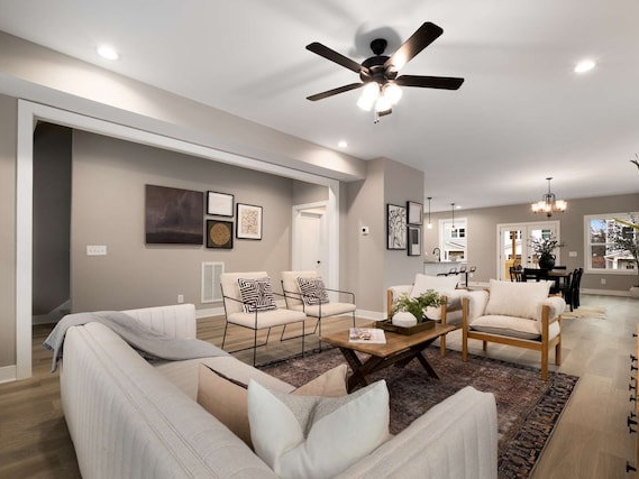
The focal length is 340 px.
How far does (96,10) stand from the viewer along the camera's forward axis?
2.25m

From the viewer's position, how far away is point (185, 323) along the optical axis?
2659mm

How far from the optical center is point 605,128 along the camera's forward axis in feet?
13.2

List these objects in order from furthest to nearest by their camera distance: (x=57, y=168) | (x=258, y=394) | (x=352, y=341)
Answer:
(x=57, y=168) > (x=352, y=341) > (x=258, y=394)

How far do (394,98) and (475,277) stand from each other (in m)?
9.67

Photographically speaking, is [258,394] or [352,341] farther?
[352,341]

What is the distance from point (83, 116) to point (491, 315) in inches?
177

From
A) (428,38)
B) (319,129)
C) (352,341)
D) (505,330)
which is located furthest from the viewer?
(319,129)

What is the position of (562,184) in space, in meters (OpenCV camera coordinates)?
(5.31, -1.21, 7.21)

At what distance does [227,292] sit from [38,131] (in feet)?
12.8

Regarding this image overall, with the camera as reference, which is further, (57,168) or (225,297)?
(57,168)

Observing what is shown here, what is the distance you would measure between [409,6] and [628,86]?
2.46m

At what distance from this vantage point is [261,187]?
6394 millimetres

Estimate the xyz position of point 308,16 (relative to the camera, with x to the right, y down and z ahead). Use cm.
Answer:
(-7, -150, 226)

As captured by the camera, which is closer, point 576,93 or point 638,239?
point 576,93

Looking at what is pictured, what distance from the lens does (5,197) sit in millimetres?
2853

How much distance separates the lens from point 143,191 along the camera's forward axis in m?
4.94

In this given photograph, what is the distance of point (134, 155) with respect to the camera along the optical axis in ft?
16.0

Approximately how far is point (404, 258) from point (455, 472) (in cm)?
519

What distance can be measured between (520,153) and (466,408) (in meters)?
5.29

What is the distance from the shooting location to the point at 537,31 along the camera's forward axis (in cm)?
233

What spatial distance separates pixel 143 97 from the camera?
3208 mm

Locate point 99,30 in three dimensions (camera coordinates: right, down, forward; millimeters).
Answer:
(-1579, -1502, 2467)
